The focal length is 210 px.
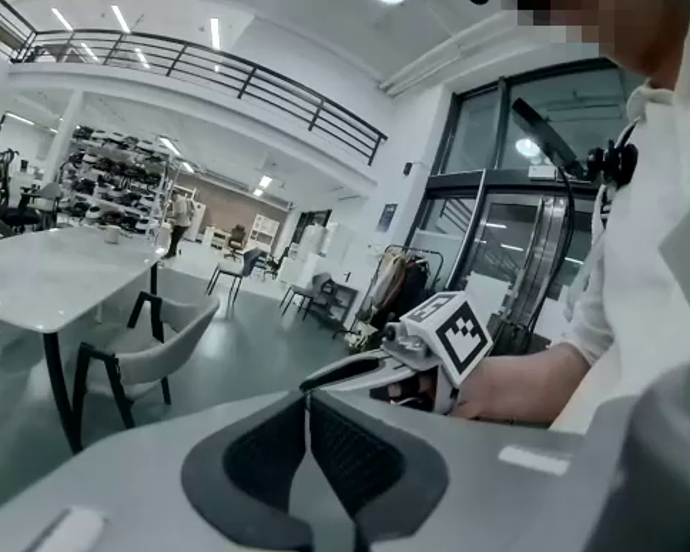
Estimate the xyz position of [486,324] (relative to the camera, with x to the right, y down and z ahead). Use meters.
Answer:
(1.350, 0.438, 1.874)

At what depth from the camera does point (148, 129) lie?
110.31 inches

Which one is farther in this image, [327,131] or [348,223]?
[348,223]

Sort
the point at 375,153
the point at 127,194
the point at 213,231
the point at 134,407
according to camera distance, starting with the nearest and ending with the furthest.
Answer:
the point at 134,407 < the point at 127,194 < the point at 375,153 < the point at 213,231

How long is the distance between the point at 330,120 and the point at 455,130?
204.7 cm

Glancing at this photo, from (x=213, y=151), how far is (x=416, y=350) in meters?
5.47

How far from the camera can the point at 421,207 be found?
3.03 m

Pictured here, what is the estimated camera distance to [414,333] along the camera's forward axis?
0.21 m

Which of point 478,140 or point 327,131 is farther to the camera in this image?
point 327,131

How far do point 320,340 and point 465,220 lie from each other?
7.664 ft

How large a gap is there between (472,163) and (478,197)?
75.9cm

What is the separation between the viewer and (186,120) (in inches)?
103.75

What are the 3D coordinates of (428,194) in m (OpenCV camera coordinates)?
(1.224, -1.173, 3.011)

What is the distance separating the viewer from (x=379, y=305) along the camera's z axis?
2319 millimetres

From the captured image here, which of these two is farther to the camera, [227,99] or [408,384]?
[227,99]

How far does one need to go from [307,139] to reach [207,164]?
326.4cm

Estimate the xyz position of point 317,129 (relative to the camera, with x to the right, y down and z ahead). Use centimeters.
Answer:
(-39.7, -248.0, 323.7)

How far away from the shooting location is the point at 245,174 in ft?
15.10

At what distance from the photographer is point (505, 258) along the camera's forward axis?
192.1 centimetres

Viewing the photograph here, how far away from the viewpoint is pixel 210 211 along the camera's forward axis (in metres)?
4.76

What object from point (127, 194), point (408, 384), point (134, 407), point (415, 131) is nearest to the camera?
point (408, 384)

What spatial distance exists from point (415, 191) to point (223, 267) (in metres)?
2.79

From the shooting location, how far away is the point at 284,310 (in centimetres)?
312.5
